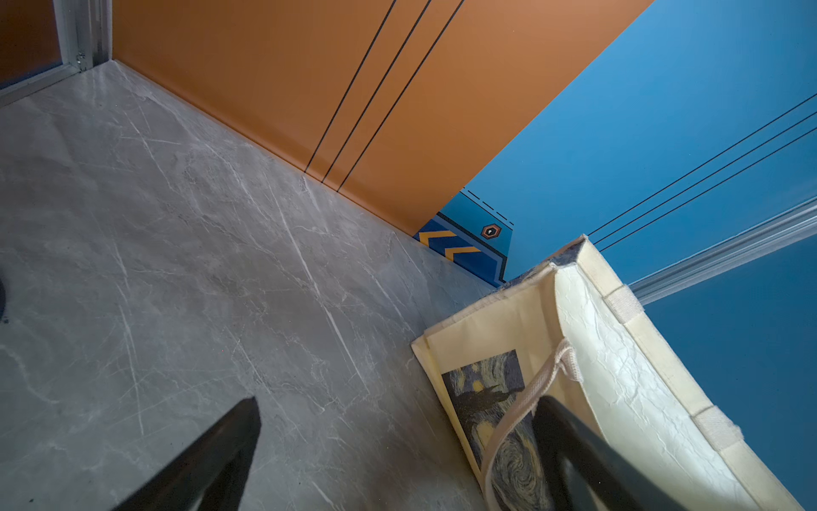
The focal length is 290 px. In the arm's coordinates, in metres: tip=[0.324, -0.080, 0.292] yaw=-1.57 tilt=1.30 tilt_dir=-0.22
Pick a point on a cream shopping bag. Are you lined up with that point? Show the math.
Cream shopping bag: at (563, 336)
Where the gripper would land, going straight down: (210, 492)
Offset right in the picture ≈ 0.213 m
Offset up in the picture ≈ 0.102 m
Picture right, in the arm's axes = (cos(yaw), sin(yaw)) = (cos(-1.57), sin(-1.57)) = (0.001, -1.000)
Picture up, in the arm's axes = (-sin(yaw), cos(yaw)) = (1.000, 0.001)
Move = offset right × picture right + offset up × picture up = 0.213 × (0.001, -1.000) + 0.102 × (1.000, 0.001) = (0.102, -0.213) m
Target = tip + move = (0.324, -0.080) + (0.102, -0.213) = (0.426, -0.293) m
Distance to move = √(0.102² + (-0.213)²) = 0.236 m
Lined up (within 0.02 m)? 0.236 ≥ 0.02, so no
